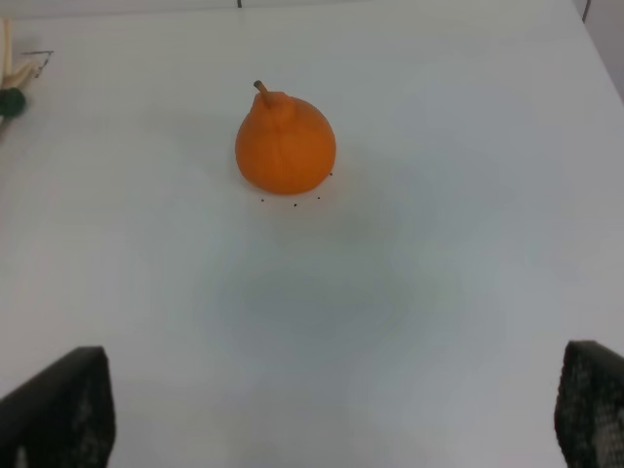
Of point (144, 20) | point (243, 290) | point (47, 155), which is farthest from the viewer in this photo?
point (144, 20)

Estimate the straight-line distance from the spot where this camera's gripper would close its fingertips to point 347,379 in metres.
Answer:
0.27

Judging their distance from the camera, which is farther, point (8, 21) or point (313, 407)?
point (8, 21)

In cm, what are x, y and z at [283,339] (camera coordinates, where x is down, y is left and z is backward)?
(7.2, 2.1, -40.9)

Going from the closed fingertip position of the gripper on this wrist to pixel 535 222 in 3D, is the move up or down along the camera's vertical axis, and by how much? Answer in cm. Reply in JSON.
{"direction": "up", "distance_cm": 4.0}

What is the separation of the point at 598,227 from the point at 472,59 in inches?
9.95

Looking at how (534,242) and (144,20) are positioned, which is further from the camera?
(144,20)

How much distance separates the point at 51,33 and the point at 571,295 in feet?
2.11

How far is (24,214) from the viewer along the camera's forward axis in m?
0.51

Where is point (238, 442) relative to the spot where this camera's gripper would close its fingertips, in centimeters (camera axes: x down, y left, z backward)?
(9.6, 4.8, -24.2)

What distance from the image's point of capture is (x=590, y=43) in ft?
2.12

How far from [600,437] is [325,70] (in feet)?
1.85

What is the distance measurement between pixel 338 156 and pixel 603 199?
8.73 inches

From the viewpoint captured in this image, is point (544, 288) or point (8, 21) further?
point (8, 21)

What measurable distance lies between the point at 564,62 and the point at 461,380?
0.40 meters

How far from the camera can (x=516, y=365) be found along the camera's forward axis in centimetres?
38.8

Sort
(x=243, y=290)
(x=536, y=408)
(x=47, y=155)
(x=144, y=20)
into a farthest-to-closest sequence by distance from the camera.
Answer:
(x=144, y=20), (x=47, y=155), (x=243, y=290), (x=536, y=408)

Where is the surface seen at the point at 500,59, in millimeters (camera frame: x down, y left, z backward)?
(-185, -197, -631)

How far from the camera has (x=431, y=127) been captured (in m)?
0.56

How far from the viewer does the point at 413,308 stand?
0.42 metres

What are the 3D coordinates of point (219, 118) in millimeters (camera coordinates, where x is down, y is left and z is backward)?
(-115, 93, -587)

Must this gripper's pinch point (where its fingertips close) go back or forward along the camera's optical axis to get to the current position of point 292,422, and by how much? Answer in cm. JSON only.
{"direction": "forward", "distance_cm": 24.8}

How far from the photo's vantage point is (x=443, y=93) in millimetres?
597

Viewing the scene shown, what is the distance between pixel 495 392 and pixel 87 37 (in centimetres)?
60.7

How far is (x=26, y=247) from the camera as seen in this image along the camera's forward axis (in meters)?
0.48

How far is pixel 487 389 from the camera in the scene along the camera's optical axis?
377 millimetres

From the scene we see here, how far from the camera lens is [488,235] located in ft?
1.52
